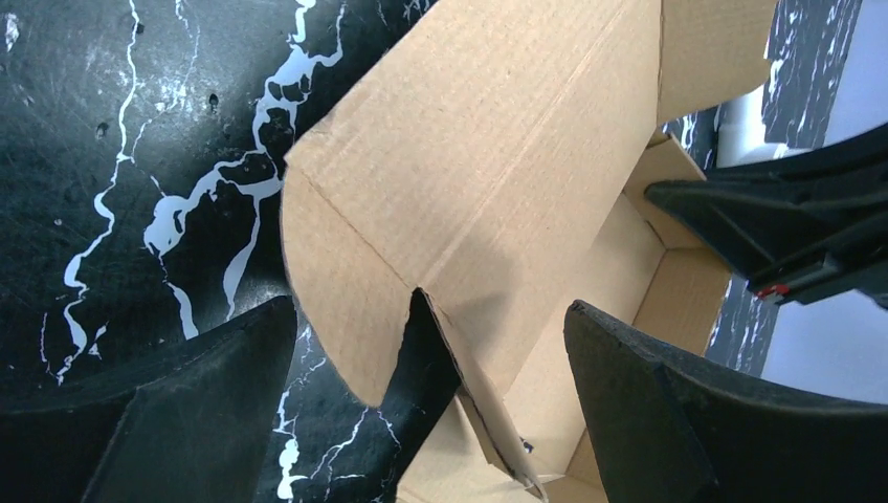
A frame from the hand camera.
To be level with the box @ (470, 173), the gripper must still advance 37 mm.
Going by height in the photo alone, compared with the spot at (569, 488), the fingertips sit higher.
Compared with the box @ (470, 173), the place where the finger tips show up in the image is lower.
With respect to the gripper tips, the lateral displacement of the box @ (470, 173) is 14 mm right.
